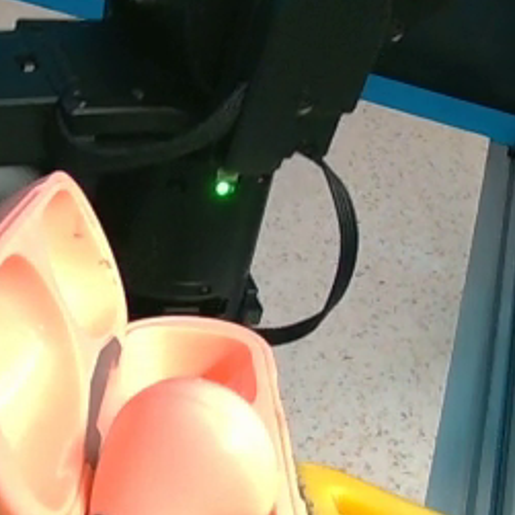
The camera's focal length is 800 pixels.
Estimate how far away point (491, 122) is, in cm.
72.7
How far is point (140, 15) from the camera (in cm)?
20.1
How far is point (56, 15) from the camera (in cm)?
77.6
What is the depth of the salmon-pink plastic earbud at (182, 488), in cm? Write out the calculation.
Physical size ≈ 1.5 cm
Opposite edges: (93, 488), (278, 488)
Size in the image = 278 − 93 = 185 px
Distance from the camera = focal length × physical size ÷ size in the image = 800 × 1.5 ÷ 185 = 6.5 cm
